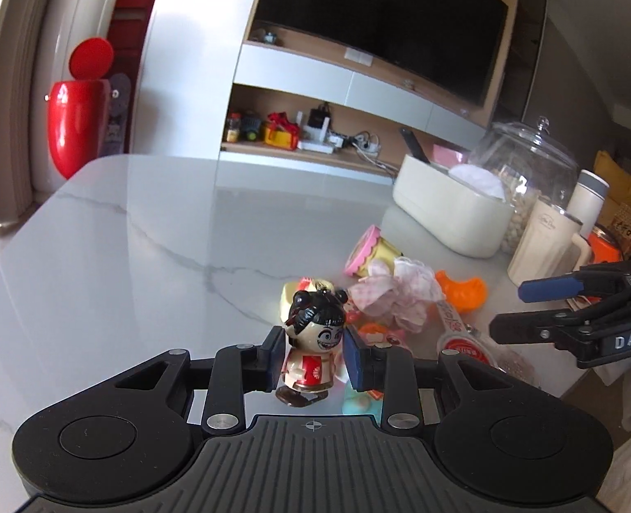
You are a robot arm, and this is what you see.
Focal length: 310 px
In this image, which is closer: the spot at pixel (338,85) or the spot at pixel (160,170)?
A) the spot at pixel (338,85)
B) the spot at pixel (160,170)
B)
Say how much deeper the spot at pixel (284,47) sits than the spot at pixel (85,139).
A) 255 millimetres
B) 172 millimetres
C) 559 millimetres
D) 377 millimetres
D)
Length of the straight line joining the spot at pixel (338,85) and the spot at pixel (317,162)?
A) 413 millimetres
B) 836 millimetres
A)
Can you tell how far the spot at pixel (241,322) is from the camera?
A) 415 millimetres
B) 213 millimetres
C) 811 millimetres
B)
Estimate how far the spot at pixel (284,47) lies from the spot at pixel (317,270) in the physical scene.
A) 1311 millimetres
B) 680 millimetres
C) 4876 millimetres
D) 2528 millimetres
A)
